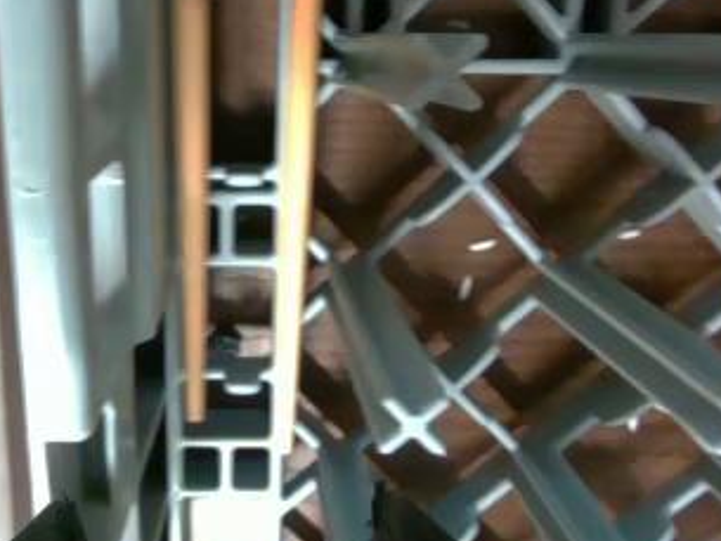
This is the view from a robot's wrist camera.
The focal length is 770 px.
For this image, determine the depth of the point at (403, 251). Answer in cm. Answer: Approximately 21.2 cm.
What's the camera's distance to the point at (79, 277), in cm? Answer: Around 10.3 cm.
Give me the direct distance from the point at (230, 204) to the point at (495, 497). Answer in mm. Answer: They're about 109 mm apart.
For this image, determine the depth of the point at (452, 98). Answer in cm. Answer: Close to 11.2 cm.
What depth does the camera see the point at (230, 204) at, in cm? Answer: About 18.6 cm.
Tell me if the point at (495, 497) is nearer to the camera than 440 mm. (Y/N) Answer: Y.
